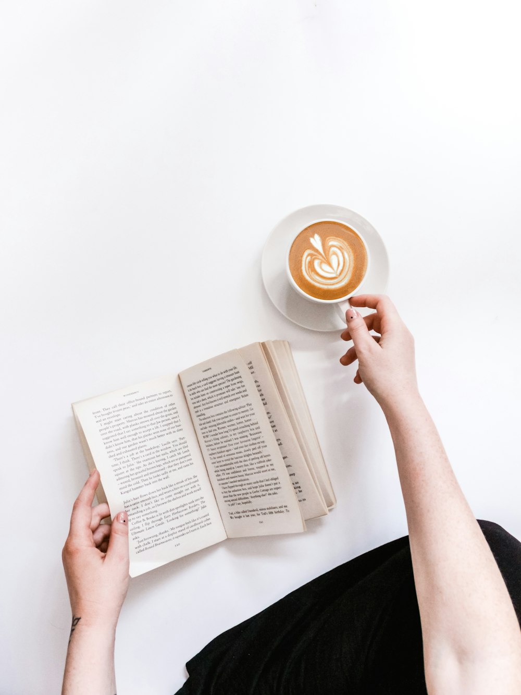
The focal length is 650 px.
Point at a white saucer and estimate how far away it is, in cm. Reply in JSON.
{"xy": [279, 276], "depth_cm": 74.0}
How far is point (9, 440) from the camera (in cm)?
74.2
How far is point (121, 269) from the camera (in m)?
0.75
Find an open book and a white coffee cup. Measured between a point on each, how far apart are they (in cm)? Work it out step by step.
Open book: pixel (208, 453), depth ≈ 73.2 cm
White coffee cup: pixel (340, 300), depth ≈ 70.1 cm
Offset across the image ≈ 22.4 cm
Depth offset = 73.2 − 70.1 = 3.1 cm
Distance = √(offset across the image² + depth offset²) = √(22.4² + 3.1²) = 22.6 cm
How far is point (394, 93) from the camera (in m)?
0.76
